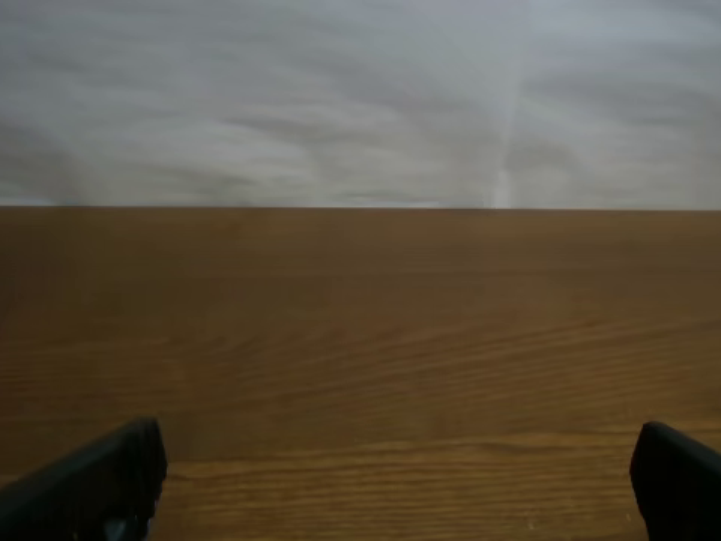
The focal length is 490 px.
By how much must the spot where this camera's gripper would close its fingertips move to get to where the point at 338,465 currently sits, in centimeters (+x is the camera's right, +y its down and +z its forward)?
(-2.0, 8.3, 20.3)

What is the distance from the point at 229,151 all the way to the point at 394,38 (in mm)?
237

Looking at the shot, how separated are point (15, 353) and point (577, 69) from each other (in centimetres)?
64.3

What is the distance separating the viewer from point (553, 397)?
353 mm

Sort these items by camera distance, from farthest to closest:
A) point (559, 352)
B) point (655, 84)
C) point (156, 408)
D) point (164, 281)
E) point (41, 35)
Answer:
point (655, 84) → point (41, 35) → point (164, 281) → point (559, 352) → point (156, 408)

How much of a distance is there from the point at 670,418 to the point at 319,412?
9.95 inches

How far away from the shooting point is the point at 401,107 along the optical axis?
23.26 inches

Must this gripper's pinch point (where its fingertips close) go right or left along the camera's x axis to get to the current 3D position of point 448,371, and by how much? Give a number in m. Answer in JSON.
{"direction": "right", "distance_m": 0.062}

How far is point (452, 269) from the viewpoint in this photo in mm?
517

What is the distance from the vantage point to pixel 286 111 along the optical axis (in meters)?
0.586

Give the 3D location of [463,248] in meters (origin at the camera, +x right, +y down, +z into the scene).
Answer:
(0.121, -0.025, 0.561)

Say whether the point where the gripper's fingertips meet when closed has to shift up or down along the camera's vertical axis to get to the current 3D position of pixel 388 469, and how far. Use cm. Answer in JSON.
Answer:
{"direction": "down", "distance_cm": 8.6}

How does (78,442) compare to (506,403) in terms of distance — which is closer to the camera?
(78,442)

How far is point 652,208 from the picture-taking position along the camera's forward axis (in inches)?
26.99

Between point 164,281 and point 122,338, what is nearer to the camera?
point 122,338

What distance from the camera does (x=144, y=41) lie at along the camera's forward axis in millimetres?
540

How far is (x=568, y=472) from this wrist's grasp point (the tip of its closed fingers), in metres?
0.252

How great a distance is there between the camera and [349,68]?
56.6cm

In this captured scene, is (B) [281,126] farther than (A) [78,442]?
Yes

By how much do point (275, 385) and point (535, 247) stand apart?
35.9cm

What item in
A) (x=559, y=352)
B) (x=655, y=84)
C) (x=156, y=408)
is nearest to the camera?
(x=156, y=408)

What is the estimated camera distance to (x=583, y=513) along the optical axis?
27.1cm

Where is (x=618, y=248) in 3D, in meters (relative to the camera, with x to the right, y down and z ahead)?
(0.318, -0.027, 0.577)

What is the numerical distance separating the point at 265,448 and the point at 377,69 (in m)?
0.439

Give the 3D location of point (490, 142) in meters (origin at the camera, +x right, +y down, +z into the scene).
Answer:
(0.169, -0.166, 0.619)

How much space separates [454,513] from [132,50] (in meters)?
0.553

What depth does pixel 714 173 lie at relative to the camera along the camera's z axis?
664 millimetres
